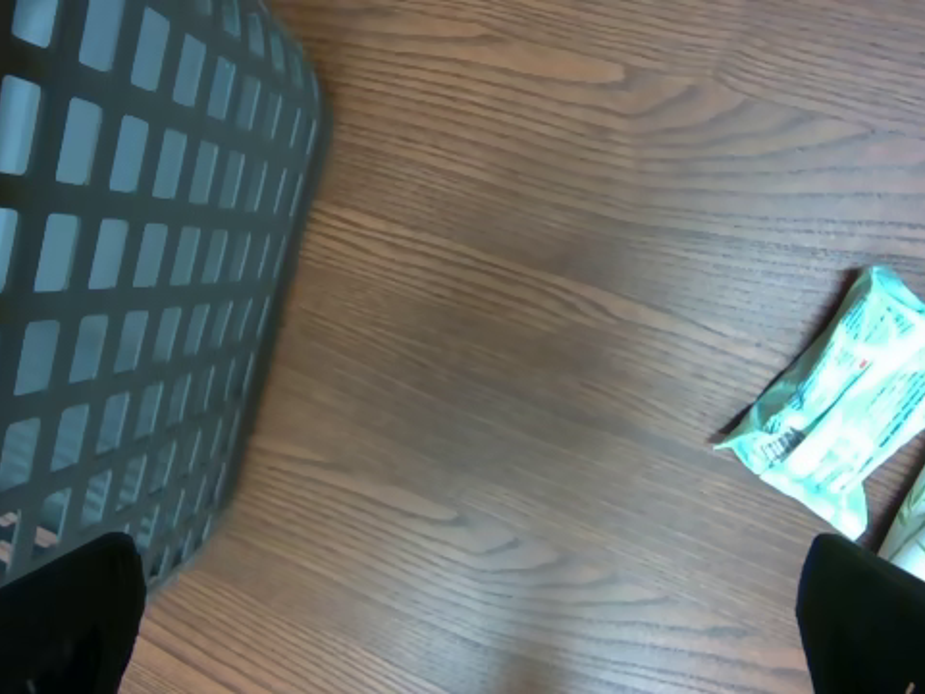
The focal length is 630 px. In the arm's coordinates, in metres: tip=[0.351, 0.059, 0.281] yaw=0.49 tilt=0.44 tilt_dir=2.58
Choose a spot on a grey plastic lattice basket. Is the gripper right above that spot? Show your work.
Grey plastic lattice basket: pixel (116, 118)
Where the gripper would land: (566, 368)
Gap right in the image ≈ -0.137 m
Gap up in the image ≈ 0.100 m
Image right, in the arm's axes = (cos(yaw), sin(yaw)) = (cos(0.49), sin(0.49)) = (0.882, 0.471)
Image up, in the arm's axes = (-sin(yaw), cos(yaw)) = (-0.471, 0.882)
Move = gap right · image right + gap up · image up = -0.137 · (0.882, 0.471) + 0.100 · (-0.471, 0.882) = (-0.168, 0.024) m
Goal = tip + move = (0.351, 0.059) + (-0.168, 0.024) = (0.183, 0.083) m
Length of the move = √((-0.168)² + 0.024²) = 0.170 m
Lined up (within 0.02 m)? 0.170 ≥ 0.02, so no
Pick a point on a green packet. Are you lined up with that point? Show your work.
Green packet: pixel (895, 363)
Where the gripper would land: (566, 368)
Gap right in the image ≈ 0.164 m
Gap up in the image ≈ 0.011 m
Image right, in the arm's axes = (cos(yaw), sin(yaw)) = (cos(0.49), sin(0.49)) = (0.882, 0.471)
Image up, in the arm's axes = (-sin(yaw), cos(yaw)) = (-0.471, 0.882)
Move = gap right · image right + gap up · image up = 0.164 · (0.882, 0.471) + 0.011 · (-0.471, 0.882) = (0.139, 0.087) m
Goal = tip + move = (0.351, 0.059) + (0.139, 0.087) = (0.490, 0.146) m
Length of the move = √(0.139² + 0.087²) = 0.164 m
Lined up (within 0.02 m)? 0.164 ≥ 0.02, so no
